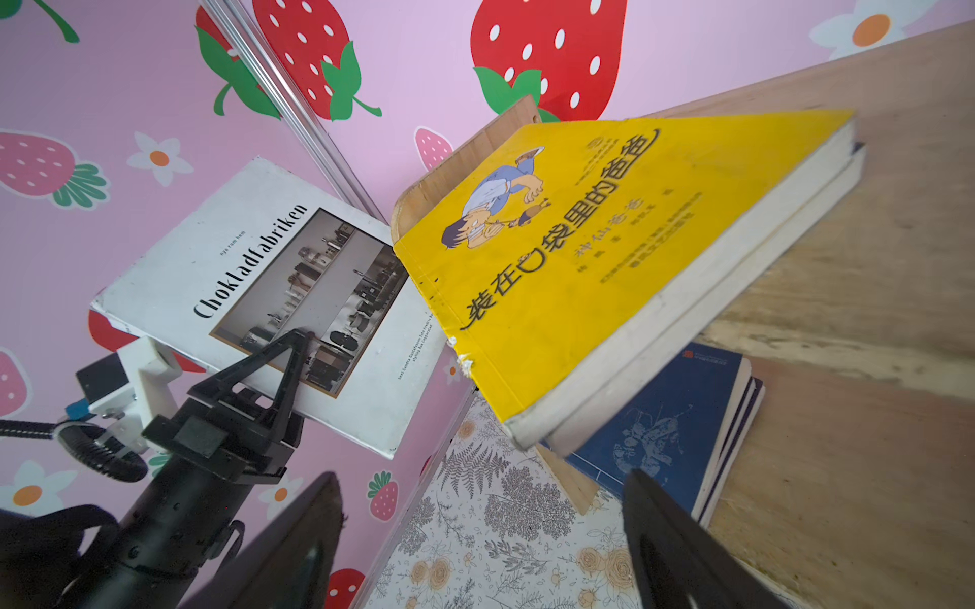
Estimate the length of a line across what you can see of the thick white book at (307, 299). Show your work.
Physical size ≈ 24.9 cm
Endpoints: (169, 233), (436, 361)
Size in the image = √((436 - 169)² + (361 - 233)²) = 296 px
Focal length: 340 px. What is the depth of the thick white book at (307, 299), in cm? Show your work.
Depth = focal length × physical size / size in the image = 340 × 24.9 / 296 = 28.6 cm
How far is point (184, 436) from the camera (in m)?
0.215
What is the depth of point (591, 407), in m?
0.104
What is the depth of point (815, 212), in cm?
11.4
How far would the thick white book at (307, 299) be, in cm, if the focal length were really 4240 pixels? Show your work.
Depth = focal length × physical size / size in the image = 4240 × 24.9 / 296 = 356.7 cm
